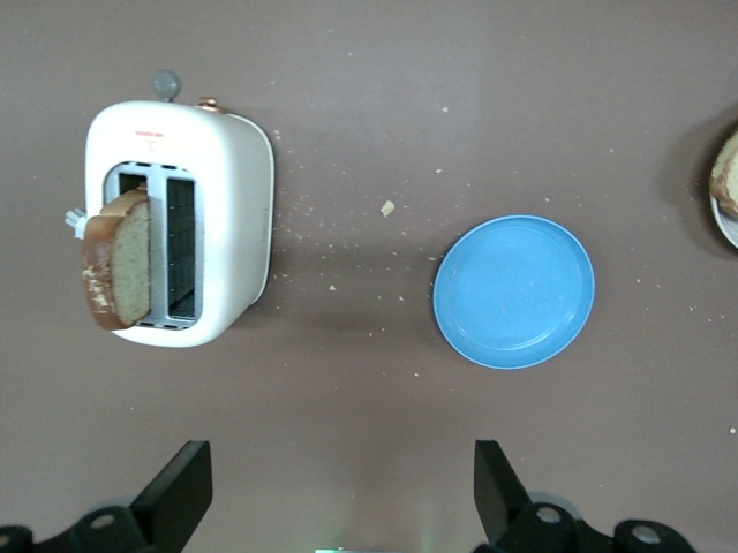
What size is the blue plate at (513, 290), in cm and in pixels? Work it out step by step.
Actual size ≈ 19.9 cm
Edge pixels: (434, 292), (594, 292)
Apparent size = 594 − 434 = 160 px
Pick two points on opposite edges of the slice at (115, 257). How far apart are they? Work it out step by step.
Actual size ≈ 10.4 cm
Edge pixels: (115, 200), (117, 329)
Apparent size = √((117 − 115)² + (329 − 200)²) = 129 px
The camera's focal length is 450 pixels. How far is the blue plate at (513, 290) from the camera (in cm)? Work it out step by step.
Distance from the camera = focal length × actual size ÷ apparent size = 450 × 19.9 ÷ 160 = 56.0 cm
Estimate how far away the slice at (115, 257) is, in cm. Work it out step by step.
Distance from the camera = focal length × actual size ÷ apparent size = 450 × 10.4 ÷ 129 = 36.3 cm
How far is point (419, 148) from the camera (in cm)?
52.6
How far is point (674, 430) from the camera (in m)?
0.62
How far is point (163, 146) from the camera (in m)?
0.37
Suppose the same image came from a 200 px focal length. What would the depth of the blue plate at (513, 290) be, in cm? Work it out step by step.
Distance from the camera = focal length × actual size ÷ apparent size = 200 × 19.9 ÷ 160 = 24.9 cm
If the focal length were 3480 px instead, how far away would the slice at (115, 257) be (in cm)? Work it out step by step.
Distance from the camera = focal length × actual size ÷ apparent size = 3480 × 10.4 ÷ 129 = 280.6 cm
